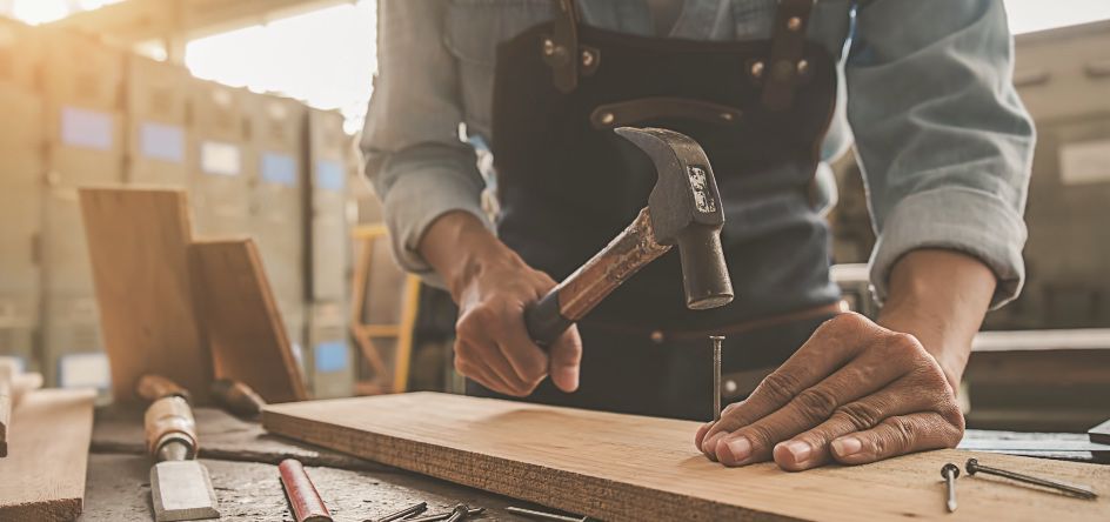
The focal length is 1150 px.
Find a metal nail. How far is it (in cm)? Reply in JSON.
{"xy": [1028, 480], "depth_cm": 80.7}
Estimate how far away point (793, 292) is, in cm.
124.0
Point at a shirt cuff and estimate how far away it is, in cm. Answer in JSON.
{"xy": [954, 233], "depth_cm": 106.4}
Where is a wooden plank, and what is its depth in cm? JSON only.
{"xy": [145, 287], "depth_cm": 143.0}
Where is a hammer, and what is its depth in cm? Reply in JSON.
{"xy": [652, 240], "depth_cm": 90.8}
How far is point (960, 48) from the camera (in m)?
1.16
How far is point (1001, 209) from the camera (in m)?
1.08
